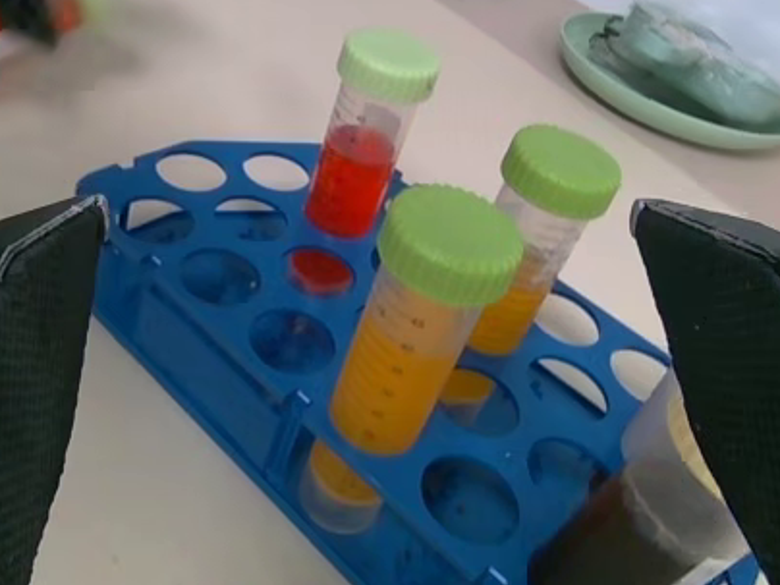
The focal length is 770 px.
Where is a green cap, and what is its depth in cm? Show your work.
Pixel: (450, 246)
Endpoints: (386, 217), (514, 272)
Size in the image = sqrt((514 - 386)**2 + (272 - 217)**2) = 139 px
Physical size ~ 3.2 cm
Distance from the camera = focal length * physical size / size in the image = 770 * 3.2 / 139 = 17.7 cm
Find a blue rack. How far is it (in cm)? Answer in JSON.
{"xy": [201, 298], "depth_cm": 26.2}
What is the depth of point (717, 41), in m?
0.575
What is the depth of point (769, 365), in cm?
7.3
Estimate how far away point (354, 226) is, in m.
0.291
